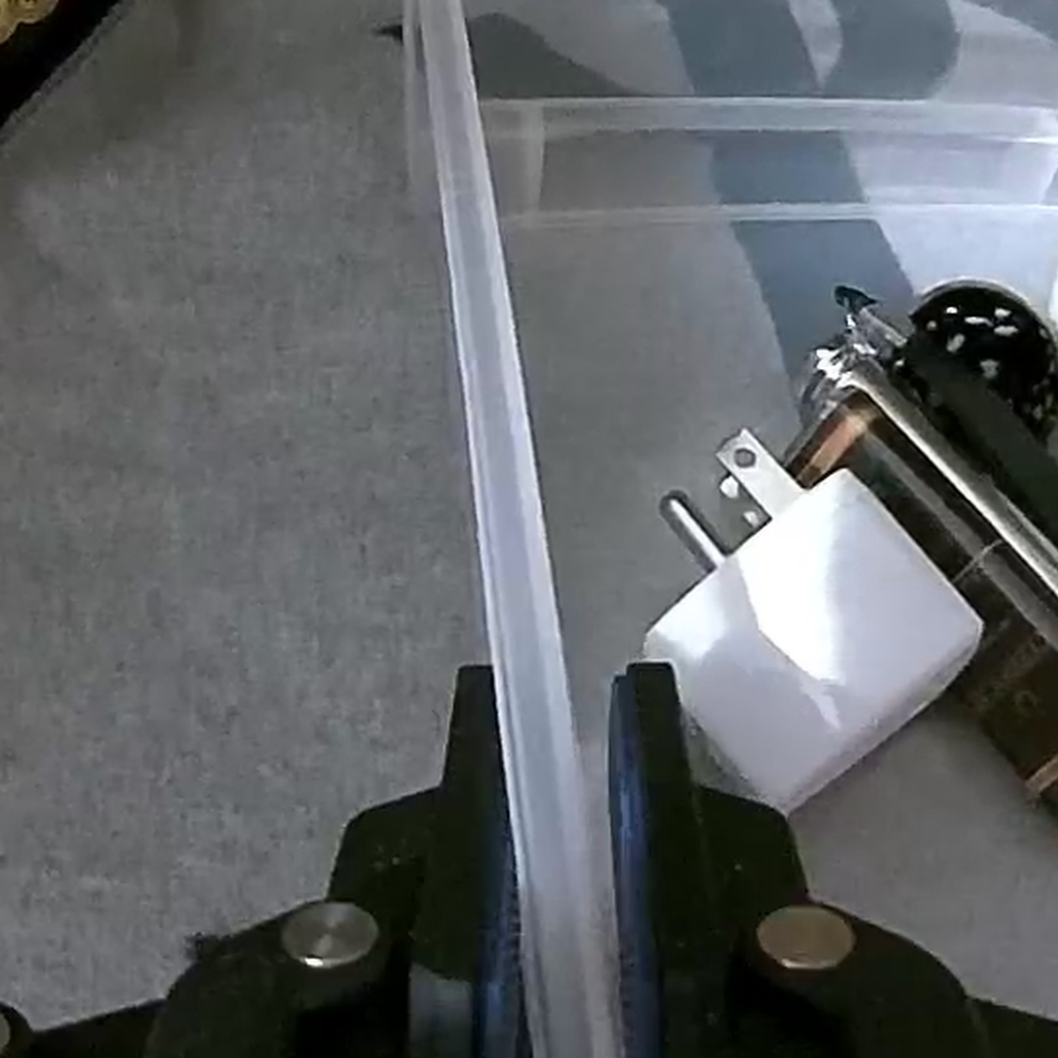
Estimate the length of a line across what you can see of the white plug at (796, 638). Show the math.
True span: about 3.1 cm
Endpoints: (723, 555), (886, 741)
Apparent span = sqrt((886 - 723)^2 + (741 - 555)^2) = 247 px
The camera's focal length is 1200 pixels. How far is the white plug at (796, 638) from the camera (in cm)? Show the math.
Distance from the camera = focal length * true span / apparent span = 1200 * 3.1 / 247 = 15.1 cm
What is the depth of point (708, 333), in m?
0.220
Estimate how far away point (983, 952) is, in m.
0.154
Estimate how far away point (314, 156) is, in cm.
23.9
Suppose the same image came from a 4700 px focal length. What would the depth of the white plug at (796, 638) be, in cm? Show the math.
Distance from the camera = focal length * true span / apparent span = 4700 * 3.1 / 247 = 59.0 cm
